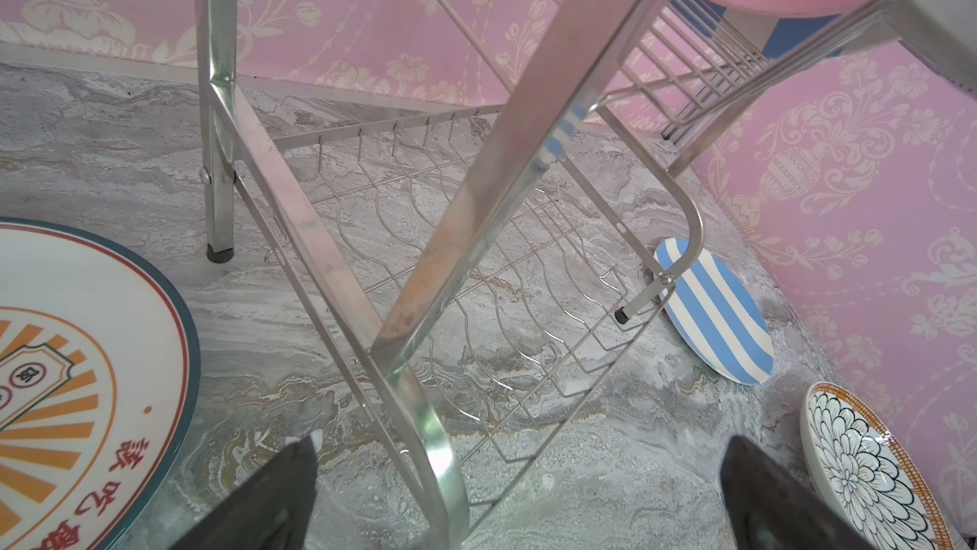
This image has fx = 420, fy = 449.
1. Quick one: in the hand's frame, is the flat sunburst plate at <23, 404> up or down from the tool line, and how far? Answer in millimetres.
Down by 84 millimeters
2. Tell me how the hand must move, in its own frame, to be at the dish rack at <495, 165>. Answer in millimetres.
Left by 5 millimeters, up by 57 millimeters, forward by 25 millimeters
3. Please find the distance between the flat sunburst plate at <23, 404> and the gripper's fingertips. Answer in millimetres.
277 millimeters
